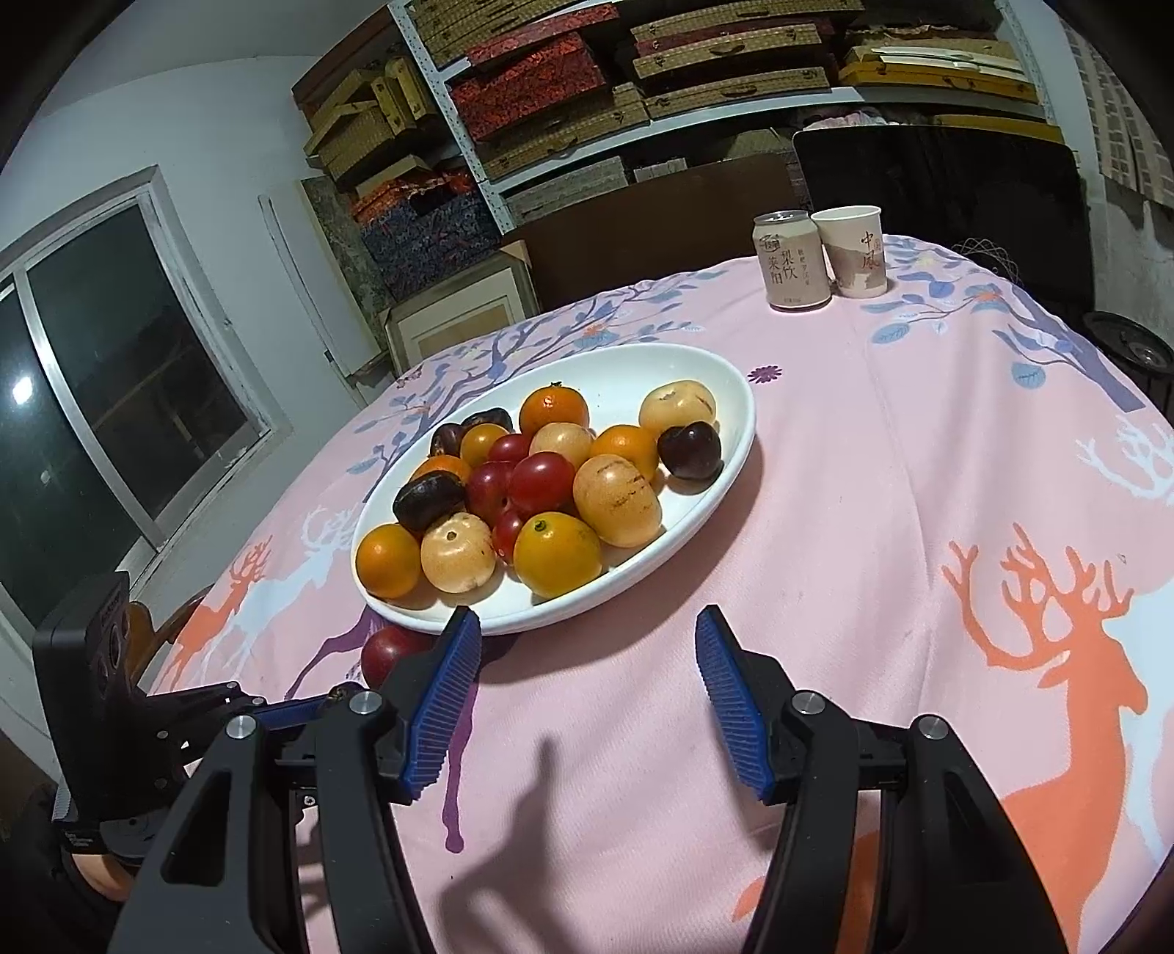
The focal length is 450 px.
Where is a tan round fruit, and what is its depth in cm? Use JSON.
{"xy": [617, 501], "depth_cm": 18.1}
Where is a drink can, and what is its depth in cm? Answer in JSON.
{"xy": [789, 246], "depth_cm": 32.5}
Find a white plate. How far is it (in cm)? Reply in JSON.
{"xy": [613, 379], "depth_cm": 33.8}
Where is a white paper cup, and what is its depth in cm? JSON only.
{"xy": [850, 230], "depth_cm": 29.9}
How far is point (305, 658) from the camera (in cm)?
24.6
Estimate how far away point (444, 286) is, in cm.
135.9
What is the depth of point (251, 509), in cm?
111.8
